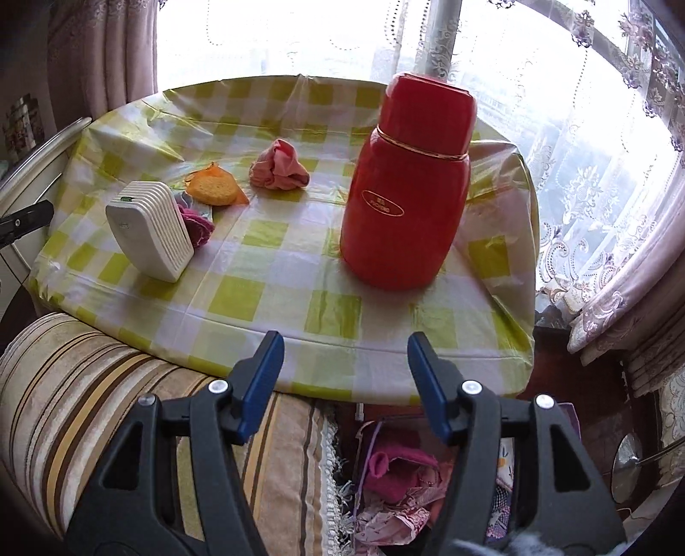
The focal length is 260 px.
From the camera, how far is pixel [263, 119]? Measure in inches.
21.4
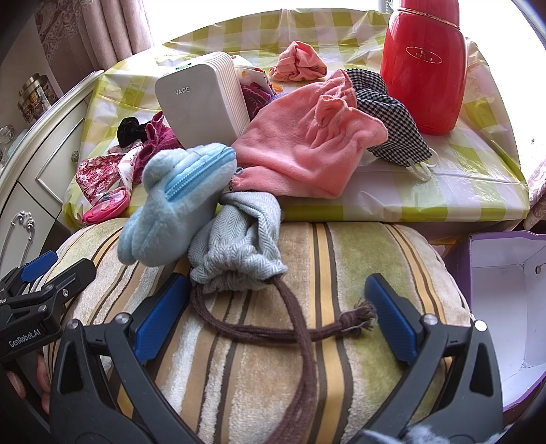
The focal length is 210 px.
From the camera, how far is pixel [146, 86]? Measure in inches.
15.1
